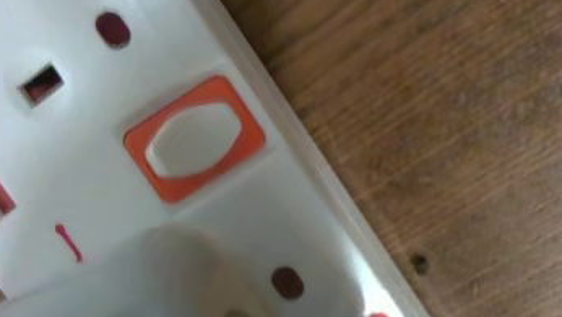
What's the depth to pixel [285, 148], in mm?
Roughly 102 mm
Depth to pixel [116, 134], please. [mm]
Roughly 104 mm
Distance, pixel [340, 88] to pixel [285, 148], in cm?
Roughly 2.5 cm
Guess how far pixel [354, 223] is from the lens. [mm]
Roughly 110 mm
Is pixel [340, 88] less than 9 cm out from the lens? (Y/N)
N
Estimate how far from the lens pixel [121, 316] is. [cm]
Roughly 8.0 cm
